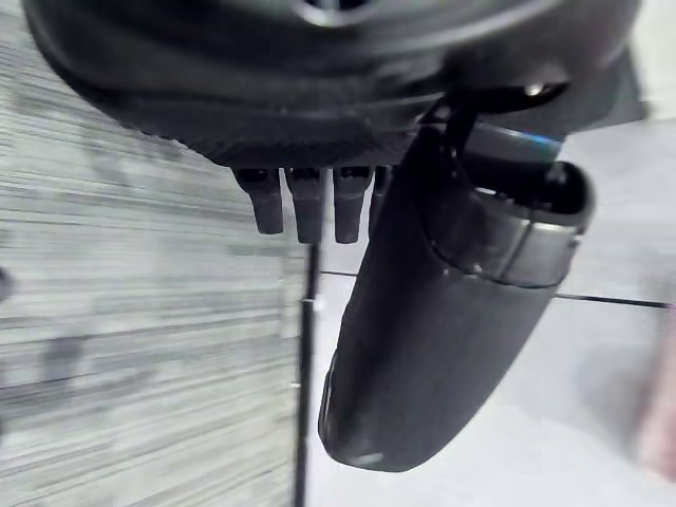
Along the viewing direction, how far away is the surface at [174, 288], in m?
0.620 metres
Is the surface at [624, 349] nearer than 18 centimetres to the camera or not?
Nope
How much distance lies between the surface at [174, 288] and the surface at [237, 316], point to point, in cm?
14.3 centimetres
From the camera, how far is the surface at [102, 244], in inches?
21.3 inches
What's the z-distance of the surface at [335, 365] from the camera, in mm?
76 millimetres
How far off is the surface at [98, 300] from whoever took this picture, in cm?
54.3 centimetres
